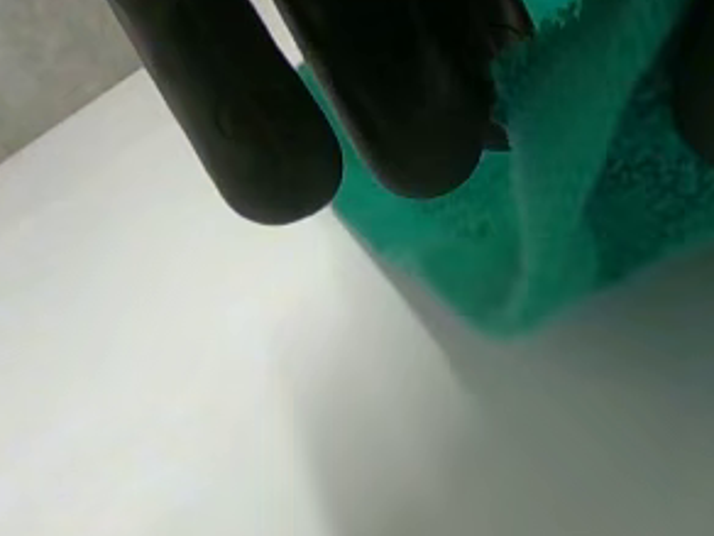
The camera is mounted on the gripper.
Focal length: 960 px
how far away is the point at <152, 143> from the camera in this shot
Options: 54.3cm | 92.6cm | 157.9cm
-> 54.3cm
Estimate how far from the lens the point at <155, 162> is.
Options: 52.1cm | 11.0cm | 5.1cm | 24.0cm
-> 52.1cm
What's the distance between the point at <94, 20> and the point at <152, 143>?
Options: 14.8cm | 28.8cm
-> 14.8cm
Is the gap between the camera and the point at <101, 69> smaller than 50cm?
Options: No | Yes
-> No
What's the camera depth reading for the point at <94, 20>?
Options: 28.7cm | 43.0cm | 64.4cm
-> 64.4cm
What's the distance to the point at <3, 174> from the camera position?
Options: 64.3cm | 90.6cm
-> 64.3cm
